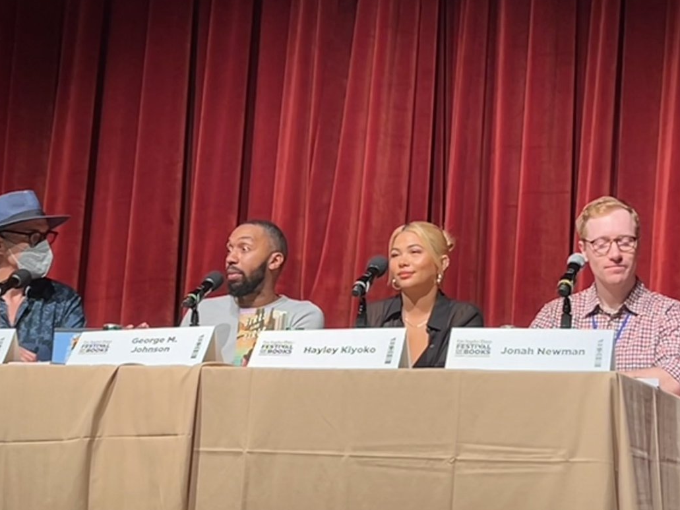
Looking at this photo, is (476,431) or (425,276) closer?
(476,431)

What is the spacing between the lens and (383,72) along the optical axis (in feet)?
14.1

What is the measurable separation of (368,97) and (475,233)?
0.69m

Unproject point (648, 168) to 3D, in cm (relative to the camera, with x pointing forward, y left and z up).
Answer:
(395, -107, 30)

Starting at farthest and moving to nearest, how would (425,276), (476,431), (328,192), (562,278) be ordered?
1. (328,192)
2. (425,276)
3. (562,278)
4. (476,431)

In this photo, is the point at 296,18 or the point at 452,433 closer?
the point at 452,433

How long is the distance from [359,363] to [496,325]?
170cm

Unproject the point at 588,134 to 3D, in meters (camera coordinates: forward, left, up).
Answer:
(4.01, -0.88, 0.43)

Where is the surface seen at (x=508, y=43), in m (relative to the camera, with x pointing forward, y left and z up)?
(4.17, -0.62, 0.78)

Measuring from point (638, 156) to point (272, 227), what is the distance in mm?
1308

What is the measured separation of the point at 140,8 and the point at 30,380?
8.81 feet

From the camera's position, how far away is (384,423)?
7.53 feet

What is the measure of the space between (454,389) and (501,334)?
0.16m

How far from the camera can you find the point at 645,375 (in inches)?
112

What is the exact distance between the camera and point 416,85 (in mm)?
4287

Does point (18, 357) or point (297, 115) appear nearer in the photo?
point (18, 357)

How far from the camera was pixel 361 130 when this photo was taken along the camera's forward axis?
14.2 feet

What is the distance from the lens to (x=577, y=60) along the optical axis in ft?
13.6

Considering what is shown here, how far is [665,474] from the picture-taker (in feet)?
7.79

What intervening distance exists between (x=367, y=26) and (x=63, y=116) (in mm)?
1460

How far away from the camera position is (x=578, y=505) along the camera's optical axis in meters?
2.11

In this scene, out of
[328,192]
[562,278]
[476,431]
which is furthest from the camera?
[328,192]

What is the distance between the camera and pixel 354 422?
231 cm
